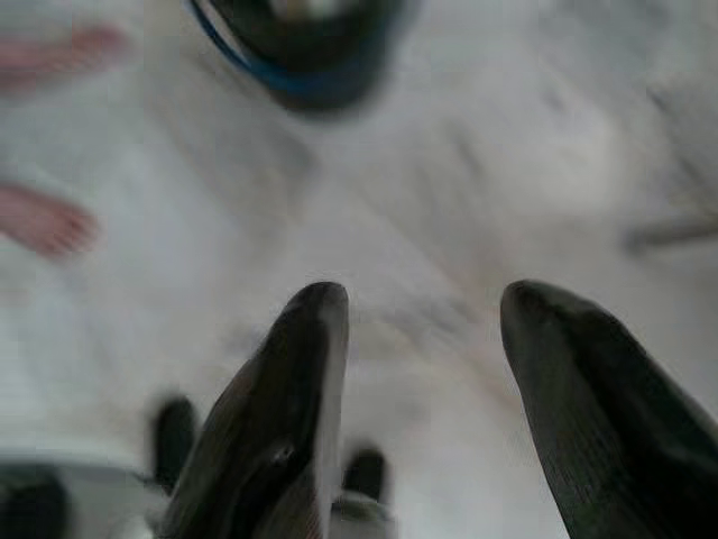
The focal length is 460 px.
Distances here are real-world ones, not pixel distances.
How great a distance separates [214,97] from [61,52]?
0.941 feet

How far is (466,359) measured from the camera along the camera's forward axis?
25.71 inches

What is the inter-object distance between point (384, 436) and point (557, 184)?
0.475 metres

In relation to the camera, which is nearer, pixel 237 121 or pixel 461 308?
pixel 461 308

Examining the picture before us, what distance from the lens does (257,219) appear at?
2.483 ft

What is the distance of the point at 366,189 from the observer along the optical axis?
73.1cm

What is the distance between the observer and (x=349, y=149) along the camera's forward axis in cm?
75.8

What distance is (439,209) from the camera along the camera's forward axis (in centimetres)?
70.5

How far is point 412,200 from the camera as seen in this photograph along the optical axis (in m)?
0.713

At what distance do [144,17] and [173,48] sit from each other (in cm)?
8.8

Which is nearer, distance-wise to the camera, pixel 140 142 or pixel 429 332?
pixel 429 332

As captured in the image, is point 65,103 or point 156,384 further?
point 65,103

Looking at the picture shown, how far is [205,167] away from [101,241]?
0.214 meters

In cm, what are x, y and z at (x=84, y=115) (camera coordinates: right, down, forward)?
(-48.6, -26.6, 81.8)

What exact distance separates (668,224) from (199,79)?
2.745 ft

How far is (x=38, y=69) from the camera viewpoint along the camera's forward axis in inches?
32.27

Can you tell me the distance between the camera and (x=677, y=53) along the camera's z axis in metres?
0.772

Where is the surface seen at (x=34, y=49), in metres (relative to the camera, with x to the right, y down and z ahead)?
(-0.562, -0.372, 0.801)

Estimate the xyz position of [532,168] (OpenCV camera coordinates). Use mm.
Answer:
(283, -152, 733)

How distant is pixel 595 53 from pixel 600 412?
891mm

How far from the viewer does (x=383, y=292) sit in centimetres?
68.0
